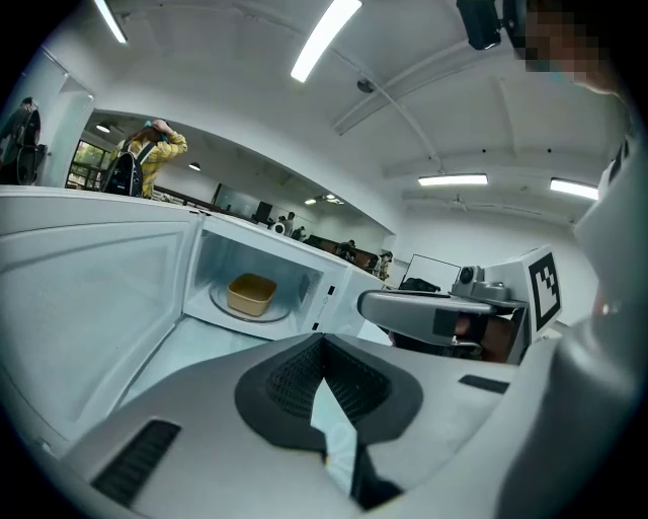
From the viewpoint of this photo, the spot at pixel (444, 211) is 307.9 cm away.
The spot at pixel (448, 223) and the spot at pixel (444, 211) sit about 34.4 cm from each other.
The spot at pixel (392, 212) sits 377.4 cm from the camera.
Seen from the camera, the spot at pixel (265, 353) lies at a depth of 7.2 cm.
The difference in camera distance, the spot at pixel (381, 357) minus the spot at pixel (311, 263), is -26.0 cm.
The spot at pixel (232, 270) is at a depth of 52.5 cm.
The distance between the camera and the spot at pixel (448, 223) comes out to 298.1 cm.
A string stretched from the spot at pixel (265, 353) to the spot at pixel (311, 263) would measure 26.0 cm.
